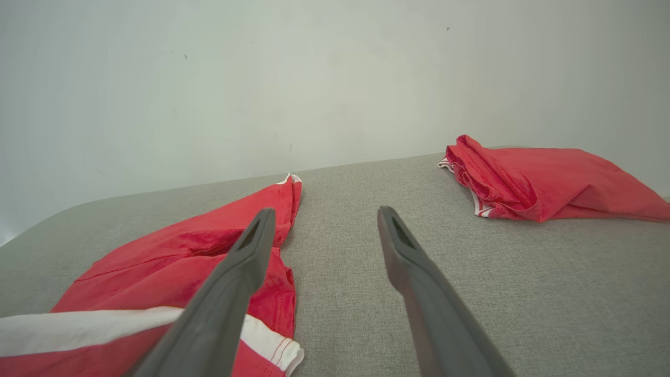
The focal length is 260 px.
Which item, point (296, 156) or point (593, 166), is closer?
point (593, 166)

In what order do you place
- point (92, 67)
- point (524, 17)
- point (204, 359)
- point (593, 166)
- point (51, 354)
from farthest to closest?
point (92, 67)
point (524, 17)
point (593, 166)
point (51, 354)
point (204, 359)

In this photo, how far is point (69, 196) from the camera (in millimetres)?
770

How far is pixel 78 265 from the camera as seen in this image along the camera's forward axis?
316 mm

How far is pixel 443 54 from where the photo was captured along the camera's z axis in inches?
20.72

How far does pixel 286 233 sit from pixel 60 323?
0.18 meters

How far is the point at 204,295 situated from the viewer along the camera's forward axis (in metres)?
0.07

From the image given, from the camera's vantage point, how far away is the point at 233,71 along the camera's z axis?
0.57 metres

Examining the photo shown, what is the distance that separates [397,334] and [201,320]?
16.8 cm

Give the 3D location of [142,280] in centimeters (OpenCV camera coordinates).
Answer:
(-14.8, 7.3, 19.8)

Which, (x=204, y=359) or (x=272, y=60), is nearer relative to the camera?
(x=204, y=359)

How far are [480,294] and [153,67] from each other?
74.4cm

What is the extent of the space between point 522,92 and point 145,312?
0.72 metres

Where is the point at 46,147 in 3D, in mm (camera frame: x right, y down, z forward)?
(-812, -113, 700)

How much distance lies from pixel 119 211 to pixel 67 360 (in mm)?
358

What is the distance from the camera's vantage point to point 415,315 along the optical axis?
7.0 cm

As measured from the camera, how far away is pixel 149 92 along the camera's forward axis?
0.61 meters

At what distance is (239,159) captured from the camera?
0.67 m

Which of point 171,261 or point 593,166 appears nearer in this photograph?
point 171,261

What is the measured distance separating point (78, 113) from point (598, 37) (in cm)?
120.7

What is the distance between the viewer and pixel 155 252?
227mm

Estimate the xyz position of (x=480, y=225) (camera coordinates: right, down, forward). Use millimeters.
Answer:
(153, 40, 266)

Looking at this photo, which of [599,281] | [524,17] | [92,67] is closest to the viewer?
[599,281]
